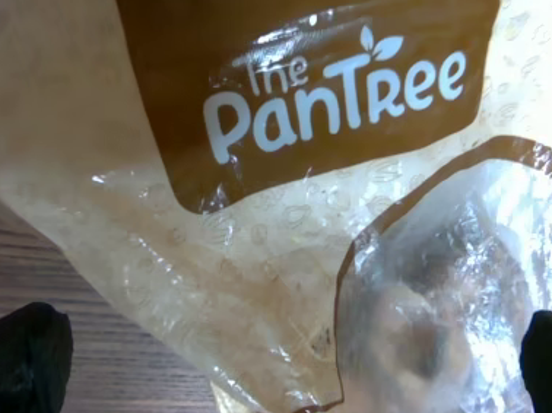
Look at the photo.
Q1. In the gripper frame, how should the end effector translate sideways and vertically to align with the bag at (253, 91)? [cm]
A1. 0.8 to the left, then 4.0 up

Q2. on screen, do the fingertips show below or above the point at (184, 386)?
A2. above

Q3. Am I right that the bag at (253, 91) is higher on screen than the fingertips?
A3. yes

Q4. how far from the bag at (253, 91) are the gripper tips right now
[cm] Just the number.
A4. 5.3

